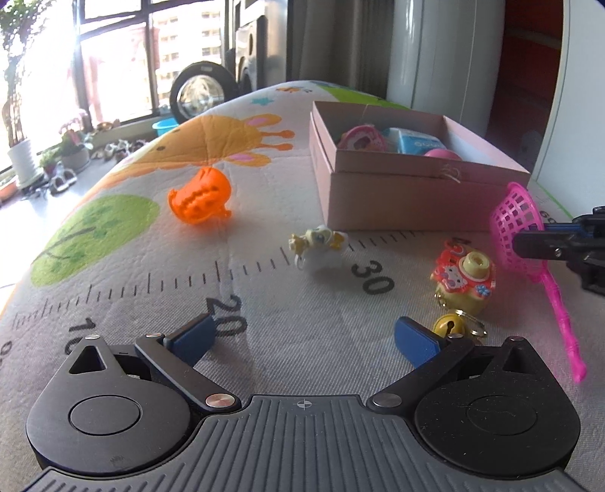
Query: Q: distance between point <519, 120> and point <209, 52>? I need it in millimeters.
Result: My estimate is 2306 mm.
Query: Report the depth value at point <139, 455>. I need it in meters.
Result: Somewhere near 0.038 m.
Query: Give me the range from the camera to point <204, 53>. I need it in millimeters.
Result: About 1869 mm.
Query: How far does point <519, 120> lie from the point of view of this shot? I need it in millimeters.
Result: Close to 672 mm.
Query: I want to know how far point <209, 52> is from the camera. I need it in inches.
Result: 73.8 in, roughly.
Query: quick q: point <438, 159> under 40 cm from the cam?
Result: yes
